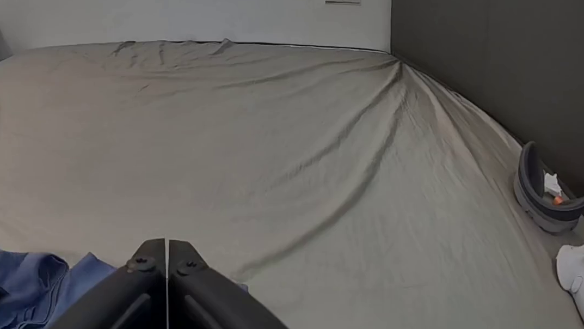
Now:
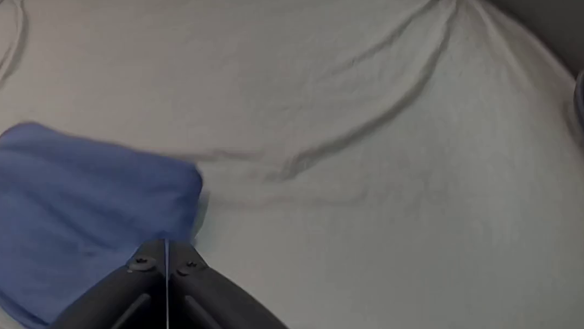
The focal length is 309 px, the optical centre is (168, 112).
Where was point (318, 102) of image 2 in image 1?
[267, 209]
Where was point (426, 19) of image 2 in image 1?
[376, 112]
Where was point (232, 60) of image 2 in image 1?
[190, 168]
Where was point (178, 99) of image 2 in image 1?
[140, 208]
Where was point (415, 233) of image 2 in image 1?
[352, 325]
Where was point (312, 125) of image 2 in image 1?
[261, 233]
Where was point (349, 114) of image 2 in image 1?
[295, 220]
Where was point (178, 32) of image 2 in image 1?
[141, 136]
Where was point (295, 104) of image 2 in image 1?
[246, 213]
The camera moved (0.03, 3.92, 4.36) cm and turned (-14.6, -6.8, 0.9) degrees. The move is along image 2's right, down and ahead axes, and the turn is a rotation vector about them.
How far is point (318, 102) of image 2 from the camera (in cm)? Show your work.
In image 1: (267, 209)
Lens distortion: too large to triangulate
Depth by eye ≈ 33.4 cm
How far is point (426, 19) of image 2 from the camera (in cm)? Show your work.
In image 1: (376, 112)
Lens distortion: too large to triangulate
Depth by eye ≈ 47.8 cm
